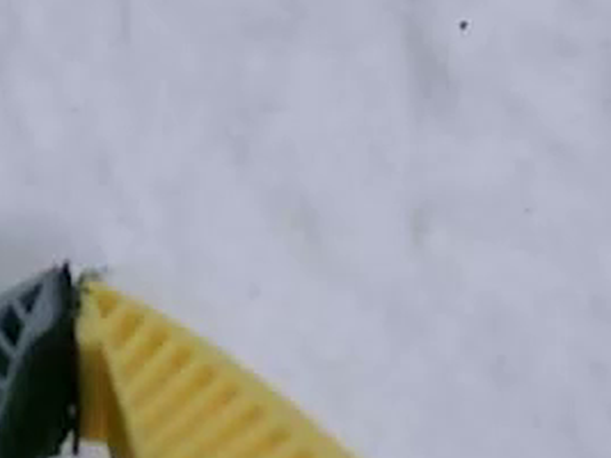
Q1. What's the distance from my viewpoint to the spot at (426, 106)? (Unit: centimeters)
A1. 14.5 centimeters

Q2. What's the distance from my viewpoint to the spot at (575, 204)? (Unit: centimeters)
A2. 14.6 centimeters

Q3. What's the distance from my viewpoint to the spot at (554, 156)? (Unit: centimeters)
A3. 14.6 centimeters

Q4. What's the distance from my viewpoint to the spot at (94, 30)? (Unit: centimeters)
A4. 14.2 centimeters

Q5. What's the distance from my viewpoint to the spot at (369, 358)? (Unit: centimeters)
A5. 14.3 centimeters

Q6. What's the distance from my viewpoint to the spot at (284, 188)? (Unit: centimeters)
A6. 14.3 centimeters

